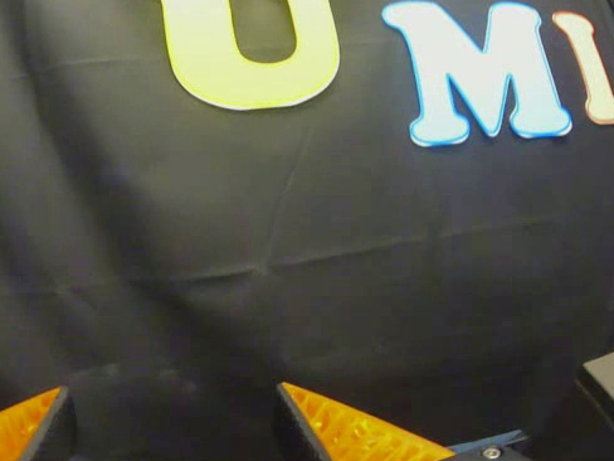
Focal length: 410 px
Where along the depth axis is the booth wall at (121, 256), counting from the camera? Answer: Depth: 21.9 in.
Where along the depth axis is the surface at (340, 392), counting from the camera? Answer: Depth: 28.0 in.
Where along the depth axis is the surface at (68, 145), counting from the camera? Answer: Depth: 19.8 in.
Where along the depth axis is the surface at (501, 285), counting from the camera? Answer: Depth: 28.8 in.
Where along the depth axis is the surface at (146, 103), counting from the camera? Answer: Depth: 21.4 in.
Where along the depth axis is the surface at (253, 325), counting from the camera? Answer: Depth: 25.2 in.
